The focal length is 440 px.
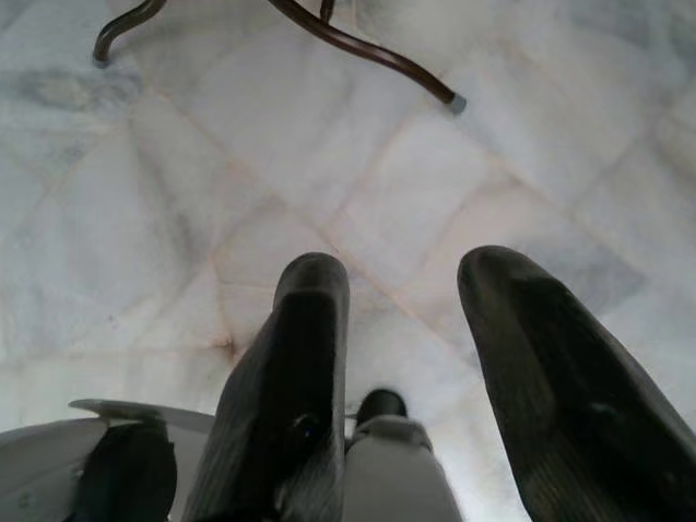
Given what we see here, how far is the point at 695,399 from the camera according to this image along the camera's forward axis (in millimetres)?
583

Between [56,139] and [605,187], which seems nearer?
[605,187]

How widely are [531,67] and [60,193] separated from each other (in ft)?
2.712

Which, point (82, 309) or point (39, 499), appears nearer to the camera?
point (39, 499)

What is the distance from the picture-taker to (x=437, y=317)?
0.634 metres

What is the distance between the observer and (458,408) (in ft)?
1.999

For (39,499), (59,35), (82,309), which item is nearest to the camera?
(39,499)

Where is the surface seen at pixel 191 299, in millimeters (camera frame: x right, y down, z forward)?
(-245, 61, 689)

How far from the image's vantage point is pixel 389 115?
0.698 meters

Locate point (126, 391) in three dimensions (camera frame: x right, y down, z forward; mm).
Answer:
(-342, 201, 677)

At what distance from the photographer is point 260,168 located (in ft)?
2.351

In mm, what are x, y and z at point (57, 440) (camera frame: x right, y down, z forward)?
(-180, 111, 272)

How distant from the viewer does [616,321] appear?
609mm

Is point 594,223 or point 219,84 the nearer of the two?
point 594,223

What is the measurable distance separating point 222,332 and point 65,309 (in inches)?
11.08

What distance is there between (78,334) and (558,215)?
2.527ft

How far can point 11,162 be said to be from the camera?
816 millimetres

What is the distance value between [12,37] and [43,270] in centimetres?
49.7

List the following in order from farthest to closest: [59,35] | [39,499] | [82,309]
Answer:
[59,35], [82,309], [39,499]

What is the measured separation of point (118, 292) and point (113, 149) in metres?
0.262

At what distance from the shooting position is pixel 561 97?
26.44 inches

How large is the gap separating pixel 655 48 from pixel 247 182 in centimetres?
66.9

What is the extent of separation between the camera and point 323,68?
2.415ft
